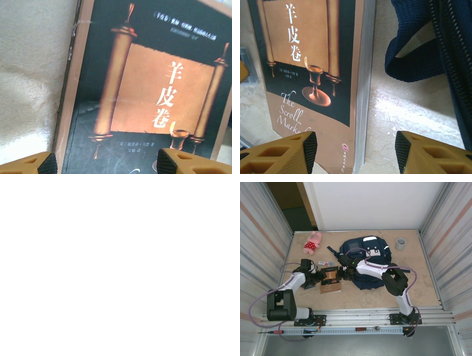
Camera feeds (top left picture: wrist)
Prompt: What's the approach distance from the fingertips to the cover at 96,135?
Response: The gripper's remaining advance to be level with the cover at 96,135 is 0.8 in.

